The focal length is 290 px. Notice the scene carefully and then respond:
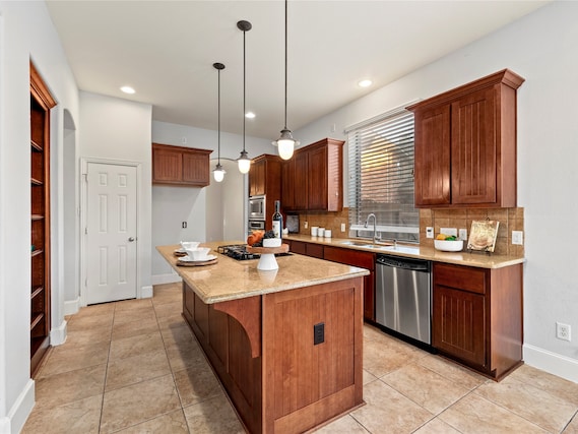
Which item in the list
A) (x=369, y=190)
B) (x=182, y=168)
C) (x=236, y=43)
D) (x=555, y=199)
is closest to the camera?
(x=555, y=199)

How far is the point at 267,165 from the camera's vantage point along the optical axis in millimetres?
5448

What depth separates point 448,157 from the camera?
274 centimetres

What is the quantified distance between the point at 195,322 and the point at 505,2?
3980 millimetres

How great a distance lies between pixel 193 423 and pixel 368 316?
83.7 inches

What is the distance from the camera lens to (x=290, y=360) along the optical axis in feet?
5.23

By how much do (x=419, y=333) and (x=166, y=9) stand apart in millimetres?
3656

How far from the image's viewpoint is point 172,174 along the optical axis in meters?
4.82

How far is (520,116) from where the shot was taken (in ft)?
8.22

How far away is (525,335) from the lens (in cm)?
248

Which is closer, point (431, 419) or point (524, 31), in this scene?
point (431, 419)

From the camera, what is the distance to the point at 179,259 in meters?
2.19

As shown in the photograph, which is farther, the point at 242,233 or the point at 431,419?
the point at 242,233

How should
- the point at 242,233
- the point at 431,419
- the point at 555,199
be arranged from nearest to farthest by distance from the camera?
the point at 431,419
the point at 555,199
the point at 242,233

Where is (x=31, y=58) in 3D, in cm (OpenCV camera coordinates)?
(-187, -115, 205)

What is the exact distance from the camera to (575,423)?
1.74 meters

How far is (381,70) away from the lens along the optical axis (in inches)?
135

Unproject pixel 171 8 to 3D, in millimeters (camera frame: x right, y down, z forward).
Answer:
(-998, -1763, 2407)

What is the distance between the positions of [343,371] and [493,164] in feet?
6.77

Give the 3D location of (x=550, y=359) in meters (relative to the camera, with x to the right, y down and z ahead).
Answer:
(2.09, 1.14, 2.31)

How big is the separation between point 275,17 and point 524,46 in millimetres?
2172

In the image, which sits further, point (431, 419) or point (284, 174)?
point (284, 174)

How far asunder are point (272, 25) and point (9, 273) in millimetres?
2739
